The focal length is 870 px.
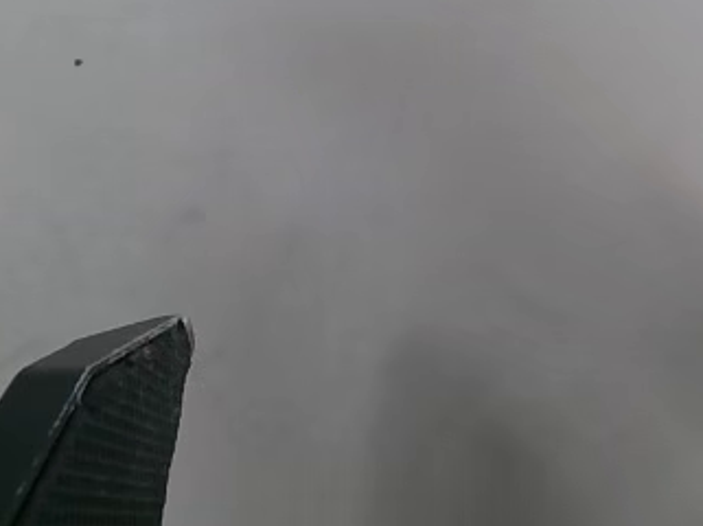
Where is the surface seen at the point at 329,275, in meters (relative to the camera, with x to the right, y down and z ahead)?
(-0.003, 0.002, 0.149)

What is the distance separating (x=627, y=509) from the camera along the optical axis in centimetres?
11.7

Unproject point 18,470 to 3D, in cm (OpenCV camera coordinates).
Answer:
(-2.4, 1.5, 6.5)

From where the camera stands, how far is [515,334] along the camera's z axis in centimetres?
13.7

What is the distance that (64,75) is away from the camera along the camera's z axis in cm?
18.6

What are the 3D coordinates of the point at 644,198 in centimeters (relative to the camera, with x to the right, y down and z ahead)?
(5.0, -1.1, 14.4)

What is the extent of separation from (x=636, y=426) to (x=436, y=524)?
0.033 m

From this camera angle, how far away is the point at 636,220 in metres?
0.142

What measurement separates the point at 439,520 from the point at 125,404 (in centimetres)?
5.8

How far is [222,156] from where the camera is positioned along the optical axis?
0.167 meters

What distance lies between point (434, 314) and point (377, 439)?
2.3cm

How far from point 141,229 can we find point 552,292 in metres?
0.075

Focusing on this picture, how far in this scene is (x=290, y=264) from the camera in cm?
15.1

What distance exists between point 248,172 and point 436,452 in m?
0.065

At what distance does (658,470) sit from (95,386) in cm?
8.1

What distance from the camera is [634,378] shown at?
0.128 m

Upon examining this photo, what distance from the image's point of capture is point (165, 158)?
0.169 meters

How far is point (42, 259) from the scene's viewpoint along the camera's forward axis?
0.533 ft
